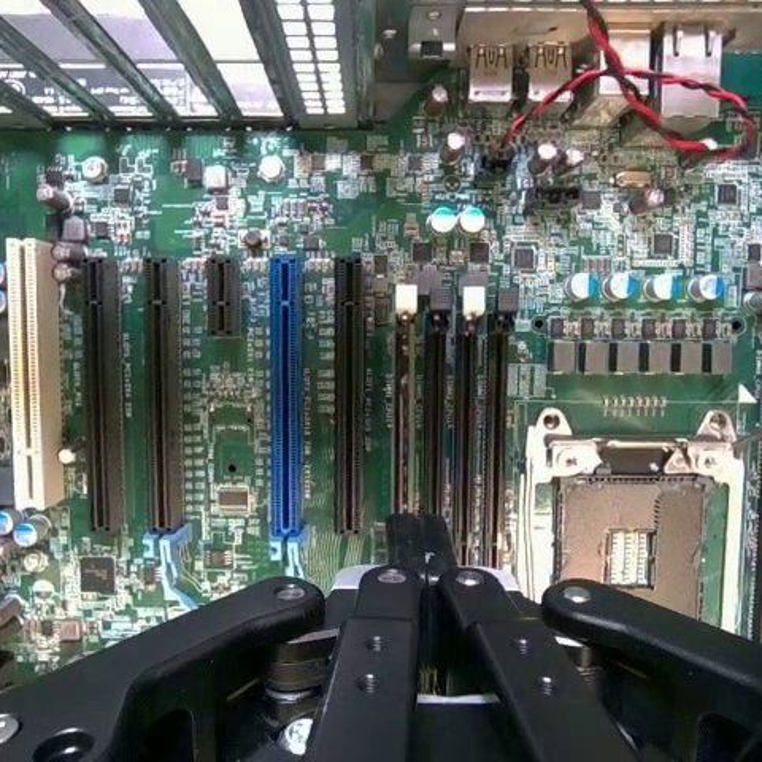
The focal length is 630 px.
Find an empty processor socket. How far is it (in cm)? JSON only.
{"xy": [631, 540], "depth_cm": 21.1}
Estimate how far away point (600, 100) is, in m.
0.18
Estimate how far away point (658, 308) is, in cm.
20.7
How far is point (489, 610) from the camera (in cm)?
10.5
